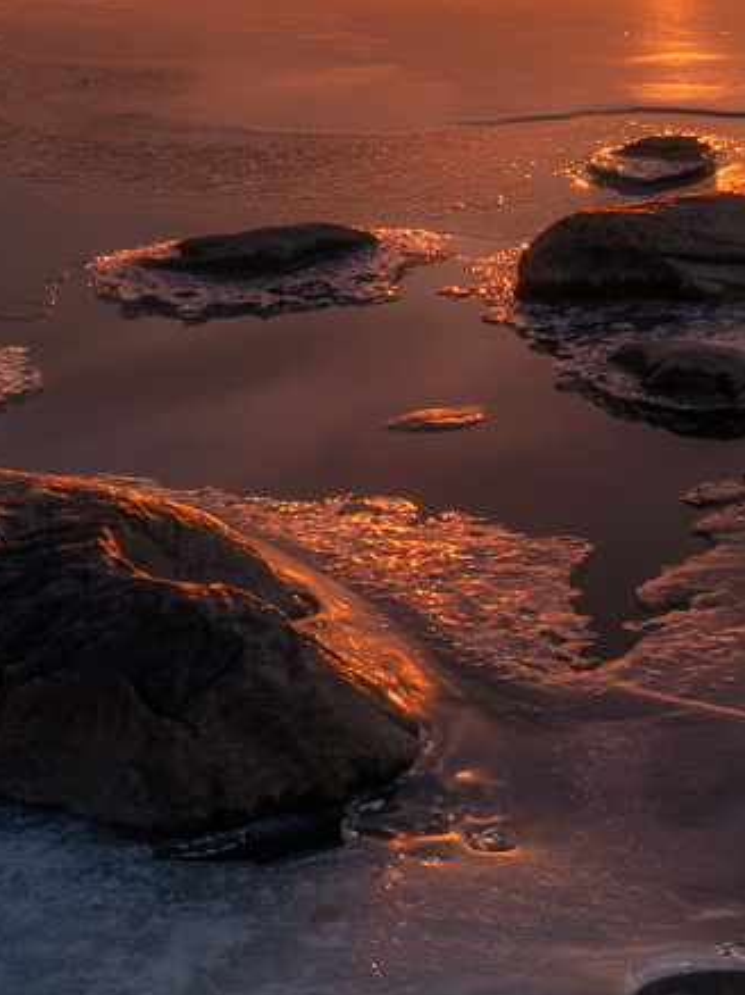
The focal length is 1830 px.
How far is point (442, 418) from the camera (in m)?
5.625
